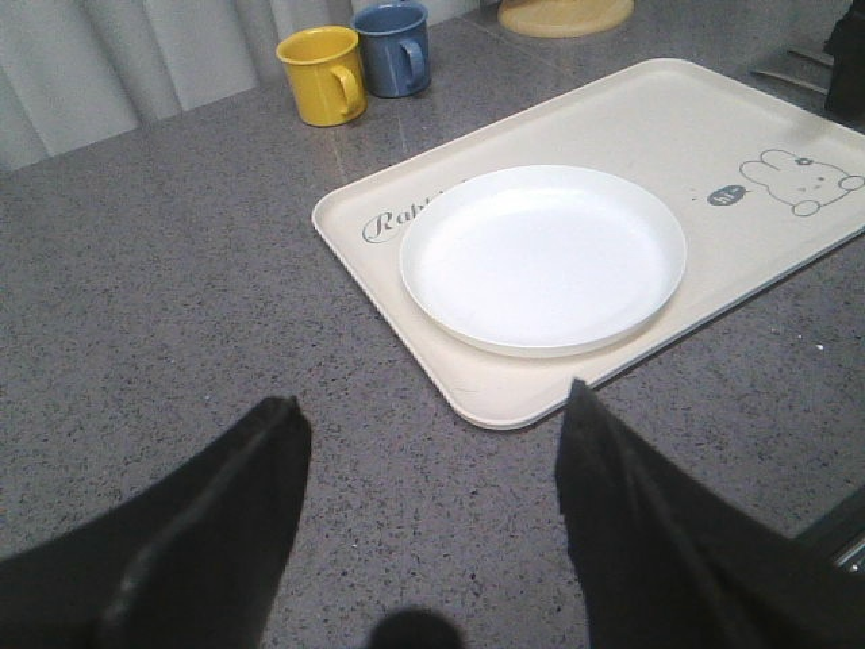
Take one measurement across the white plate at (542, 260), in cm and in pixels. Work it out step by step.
True size ≈ 18.1 cm
Edge pixels: (400, 260), (684, 260)
Apparent size = 684 - 400 = 284 px
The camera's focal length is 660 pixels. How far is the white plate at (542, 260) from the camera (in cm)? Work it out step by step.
Distance from the camera = focal length * true size / apparent size = 660 * 18.1 / 284 = 42.1 cm
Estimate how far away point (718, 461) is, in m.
0.326
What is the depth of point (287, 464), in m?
0.106
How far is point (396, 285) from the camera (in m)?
0.448
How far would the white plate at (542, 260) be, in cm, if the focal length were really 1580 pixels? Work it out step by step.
Distance from the camera = focal length * true size / apparent size = 1580 * 18.1 / 284 = 100.7 cm
